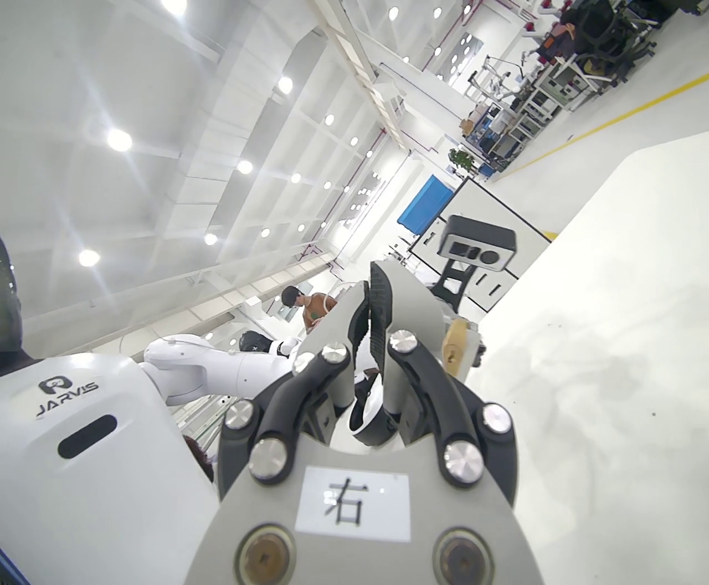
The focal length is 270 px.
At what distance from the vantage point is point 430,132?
579.2 cm

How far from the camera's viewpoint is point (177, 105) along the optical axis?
276.0 cm

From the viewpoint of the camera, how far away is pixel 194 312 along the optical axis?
4.645 meters

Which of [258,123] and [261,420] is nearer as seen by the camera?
[261,420]

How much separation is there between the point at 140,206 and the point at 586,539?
4140mm

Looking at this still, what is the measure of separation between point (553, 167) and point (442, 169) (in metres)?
3.053

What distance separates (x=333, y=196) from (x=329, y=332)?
22.218 ft

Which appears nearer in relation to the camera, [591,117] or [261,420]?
[261,420]

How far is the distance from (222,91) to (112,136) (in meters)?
1.225

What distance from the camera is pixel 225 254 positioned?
15.764ft

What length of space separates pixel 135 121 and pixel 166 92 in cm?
42.8

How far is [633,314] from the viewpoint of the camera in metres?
0.270

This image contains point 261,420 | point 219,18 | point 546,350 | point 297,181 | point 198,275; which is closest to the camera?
point 261,420

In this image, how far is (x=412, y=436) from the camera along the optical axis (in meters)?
0.080

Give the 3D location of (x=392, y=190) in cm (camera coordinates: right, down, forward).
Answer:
(96.3, -203.9, 628.4)

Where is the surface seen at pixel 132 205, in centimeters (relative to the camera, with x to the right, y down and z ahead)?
(-260.4, -83.9, 299.9)

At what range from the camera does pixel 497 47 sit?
5.243 meters

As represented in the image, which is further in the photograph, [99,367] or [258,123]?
[258,123]

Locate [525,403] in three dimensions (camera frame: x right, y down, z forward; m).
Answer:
(0.224, 0.164, 0.329)

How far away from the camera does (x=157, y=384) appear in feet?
1.542

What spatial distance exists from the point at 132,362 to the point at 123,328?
4.643 m

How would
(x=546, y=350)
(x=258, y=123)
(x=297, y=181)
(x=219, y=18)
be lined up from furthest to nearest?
1. (x=297, y=181)
2. (x=258, y=123)
3. (x=219, y=18)
4. (x=546, y=350)

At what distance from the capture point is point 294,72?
351.9 cm
